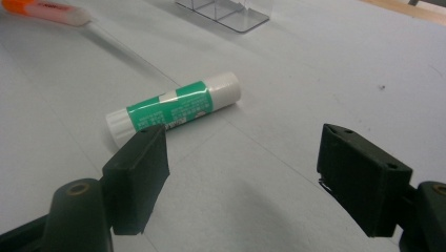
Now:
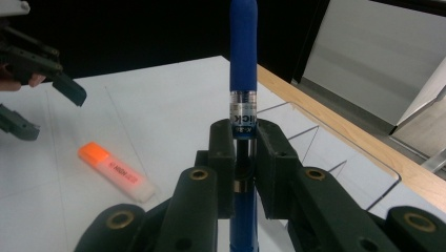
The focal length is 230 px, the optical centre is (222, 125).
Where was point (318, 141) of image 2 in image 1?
out of view
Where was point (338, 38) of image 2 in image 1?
out of view
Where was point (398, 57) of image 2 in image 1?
out of view
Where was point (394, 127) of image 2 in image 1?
hidden
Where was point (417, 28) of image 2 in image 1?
out of view
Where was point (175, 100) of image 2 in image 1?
out of view
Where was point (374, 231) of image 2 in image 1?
on the gripper
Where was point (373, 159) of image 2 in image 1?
out of view
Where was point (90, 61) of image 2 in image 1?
out of view
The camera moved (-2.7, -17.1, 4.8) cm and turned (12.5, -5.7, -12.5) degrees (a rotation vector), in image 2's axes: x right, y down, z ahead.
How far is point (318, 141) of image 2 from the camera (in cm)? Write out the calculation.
Match in image 1: out of view, so can't triangulate
Estimated depth: about 37.5 cm
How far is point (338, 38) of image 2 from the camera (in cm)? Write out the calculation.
Match in image 1: out of view, so can't triangulate
Estimated depth: about 159.6 cm
